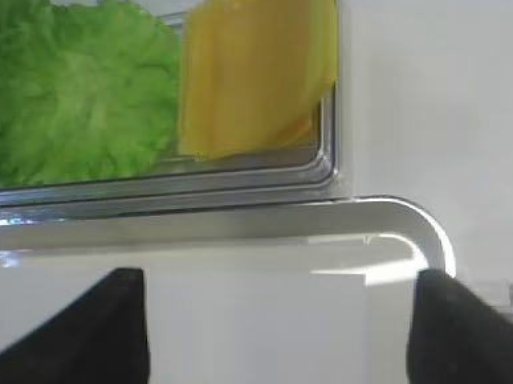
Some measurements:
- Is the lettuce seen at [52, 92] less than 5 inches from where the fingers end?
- Nope
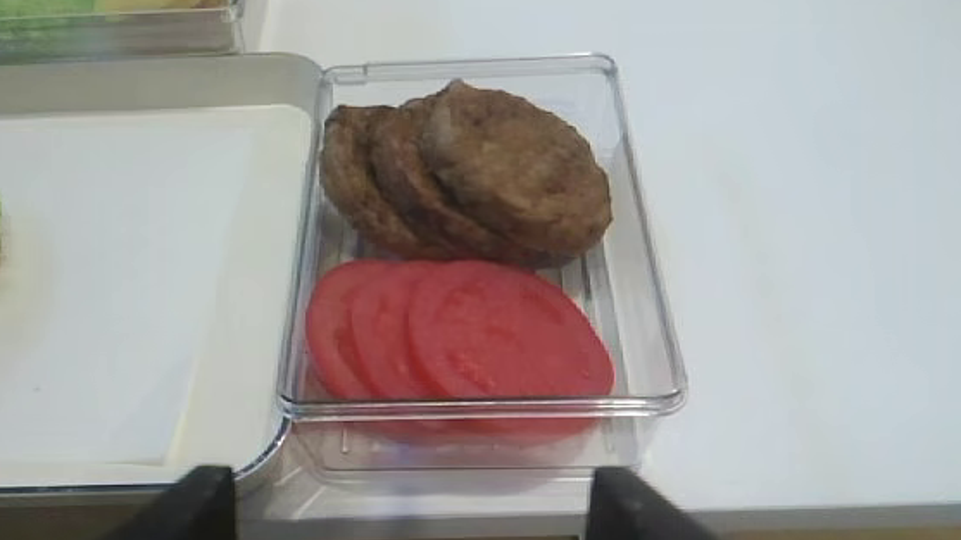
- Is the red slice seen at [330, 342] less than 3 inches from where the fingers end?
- Nope
